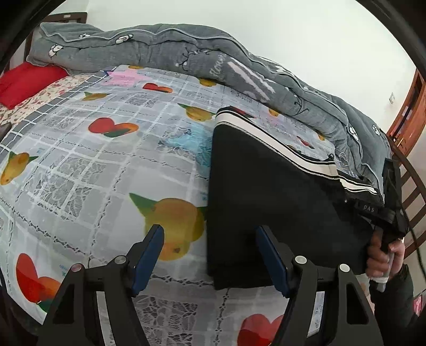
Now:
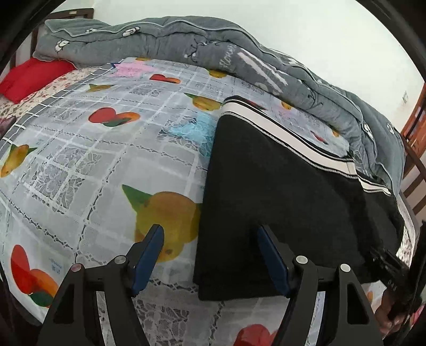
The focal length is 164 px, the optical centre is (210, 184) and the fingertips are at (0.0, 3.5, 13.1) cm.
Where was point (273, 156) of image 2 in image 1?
[265, 161]
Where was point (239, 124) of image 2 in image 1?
[234, 133]
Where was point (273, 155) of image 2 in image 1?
[266, 161]
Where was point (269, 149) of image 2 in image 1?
[262, 156]
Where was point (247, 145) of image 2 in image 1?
[242, 152]
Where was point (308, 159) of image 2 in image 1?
[296, 163]
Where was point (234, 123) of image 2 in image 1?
[229, 132]
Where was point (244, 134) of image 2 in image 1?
[238, 142]
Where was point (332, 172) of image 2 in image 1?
[317, 175]
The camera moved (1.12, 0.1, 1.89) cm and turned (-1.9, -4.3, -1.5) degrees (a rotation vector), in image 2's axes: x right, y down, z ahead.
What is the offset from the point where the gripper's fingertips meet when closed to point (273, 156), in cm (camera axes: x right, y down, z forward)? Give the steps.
Match in image 1: (265, 161)
Lens distortion: small
Corrected for the turn = (265, 161) rotated by (1.9, 4.3, 1.5) degrees = (280, 156)
Disparity in x = 280 - 273 = 7 px, too small to triangulate
Depth by eye ≈ 17.7 cm
Right of the camera ≈ 7.2 cm
Down from the camera ≈ -3.3 cm
From the fingertips = (right, down, depth) - fingertips = (7.2, -3.3, 17.7) - (0.0, 3.5, 13.1) = (7.2, -6.8, 4.6) cm
Between the fingers? no
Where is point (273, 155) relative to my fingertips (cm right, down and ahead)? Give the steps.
Match in image 1: (266, 161)
Lens distortion: small
Corrected for the turn = (266, 161) rotated by (1.9, 4.3, 1.5) degrees = (281, 156)
Disparity in x = 281 - 273 = 8 px, too small to triangulate
Depth by eye ≈ 17.9 cm
Right of the camera ≈ 7.3 cm
Down from the camera ≈ -3.4 cm
From the fingertips = (right, down, depth) - fingertips = (7.3, -3.4, 17.9) - (0.0, 3.5, 13.1) = (7.3, -6.9, 4.8) cm
Between the fingers? no
